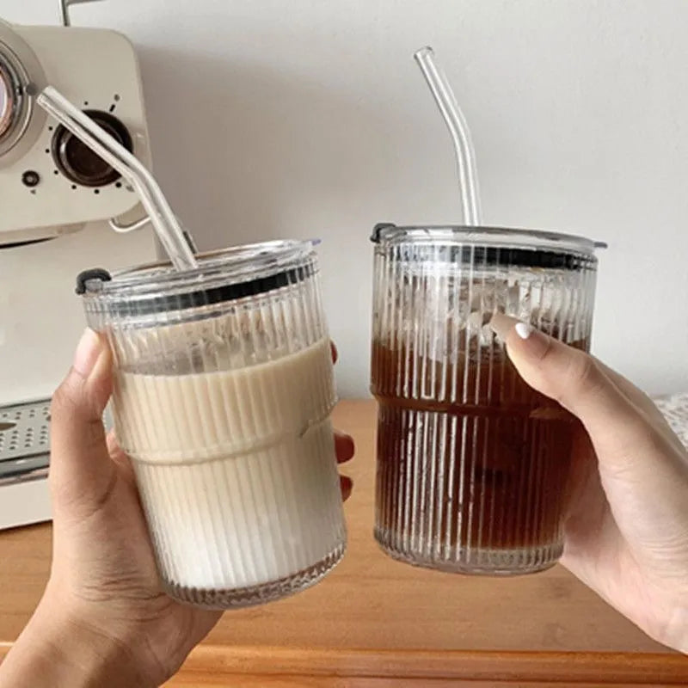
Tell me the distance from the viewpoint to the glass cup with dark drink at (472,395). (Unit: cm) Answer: 52.2cm
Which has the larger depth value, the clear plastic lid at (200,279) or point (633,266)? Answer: Point (633,266)
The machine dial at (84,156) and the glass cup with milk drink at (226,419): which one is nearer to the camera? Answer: The glass cup with milk drink
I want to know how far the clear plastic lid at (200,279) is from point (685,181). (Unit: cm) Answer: 42.1cm
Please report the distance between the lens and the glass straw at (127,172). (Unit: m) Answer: 0.556m
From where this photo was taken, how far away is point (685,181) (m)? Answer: 0.821m
